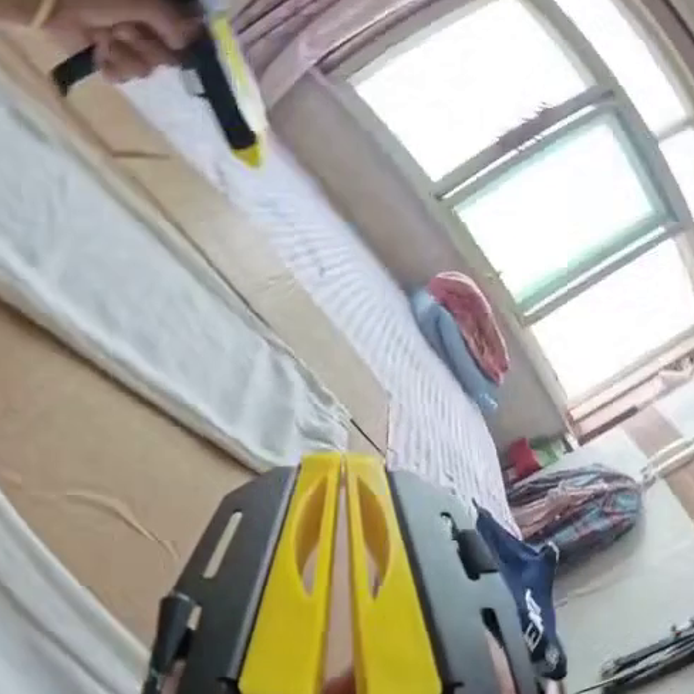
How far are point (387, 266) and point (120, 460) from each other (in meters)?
2.41

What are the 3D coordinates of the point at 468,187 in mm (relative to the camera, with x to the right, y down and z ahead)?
(824, -1143, 2684)

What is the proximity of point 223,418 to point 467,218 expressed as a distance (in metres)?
2.73

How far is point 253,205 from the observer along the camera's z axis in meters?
1.05

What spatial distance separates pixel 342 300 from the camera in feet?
3.77

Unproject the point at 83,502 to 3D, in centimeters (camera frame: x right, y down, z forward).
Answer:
(-18.0, 9.4, 22.0)

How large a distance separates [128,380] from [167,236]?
0.941ft

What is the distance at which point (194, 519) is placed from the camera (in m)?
0.28

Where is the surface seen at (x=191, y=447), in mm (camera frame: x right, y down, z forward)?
(-141, 85, 335)

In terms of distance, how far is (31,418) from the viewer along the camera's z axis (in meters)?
0.23

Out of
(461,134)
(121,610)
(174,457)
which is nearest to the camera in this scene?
(121,610)

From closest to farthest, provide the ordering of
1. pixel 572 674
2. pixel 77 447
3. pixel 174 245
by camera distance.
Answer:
1. pixel 77 447
2. pixel 174 245
3. pixel 572 674

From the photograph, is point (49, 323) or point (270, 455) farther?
point (270, 455)

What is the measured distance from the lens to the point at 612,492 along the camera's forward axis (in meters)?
1.75

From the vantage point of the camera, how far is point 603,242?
2685 mm

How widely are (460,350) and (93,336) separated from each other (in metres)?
1.94

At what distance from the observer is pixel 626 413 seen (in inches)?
101.19

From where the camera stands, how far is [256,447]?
0.40 meters

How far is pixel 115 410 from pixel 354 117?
2.58 meters

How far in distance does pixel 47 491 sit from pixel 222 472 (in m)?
0.17

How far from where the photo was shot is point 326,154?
245.3 cm

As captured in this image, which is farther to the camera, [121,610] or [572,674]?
[572,674]

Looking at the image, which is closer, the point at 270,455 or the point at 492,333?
the point at 270,455
